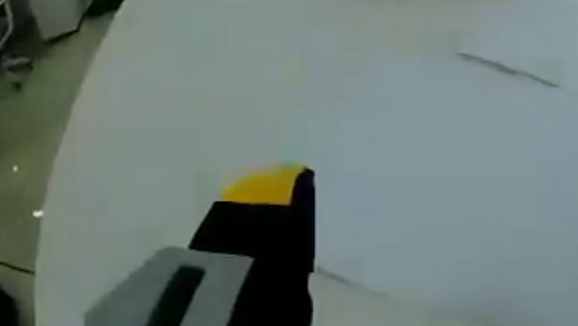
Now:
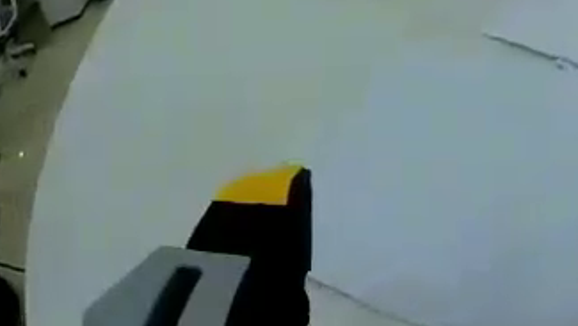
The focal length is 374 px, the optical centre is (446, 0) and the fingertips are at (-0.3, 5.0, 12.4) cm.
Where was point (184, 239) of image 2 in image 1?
[186, 240]
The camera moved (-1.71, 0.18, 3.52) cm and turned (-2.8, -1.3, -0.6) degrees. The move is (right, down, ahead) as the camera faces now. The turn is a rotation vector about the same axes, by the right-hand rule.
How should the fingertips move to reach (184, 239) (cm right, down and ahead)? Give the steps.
Match in image 1: (186, 240)
Lens distortion: too large to triangulate
Depth ~ 13.8 cm
Right of the camera ~ -14.8 cm
Down from the camera ~ 13.4 cm
From the fingertips = (right, down, depth) - fingertips = (-14.8, 13.4, 13.8) - (-0.3, 5.0, 12.4) = (-14.5, 8.4, 1.4) cm
Between the fingers? no
